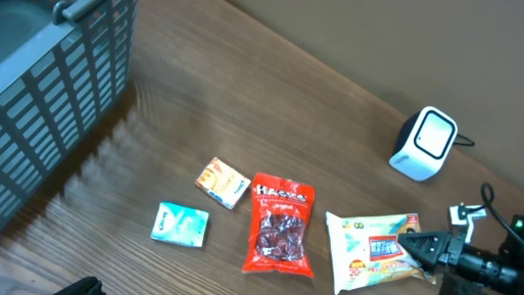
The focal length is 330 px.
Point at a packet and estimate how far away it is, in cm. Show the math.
Pixel: (370, 258)
Edge pixels: (376, 216), (384, 282)
Apparent size = √((384 - 376)² + (282 - 216)²) = 66 px
Real size ≈ 11.4 cm
Depth = focal length × real size / apparent size = 330 × 11.4 / 66 = 57.0 cm
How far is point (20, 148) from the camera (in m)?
0.335
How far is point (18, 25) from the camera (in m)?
0.509
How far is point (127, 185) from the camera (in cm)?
50.6
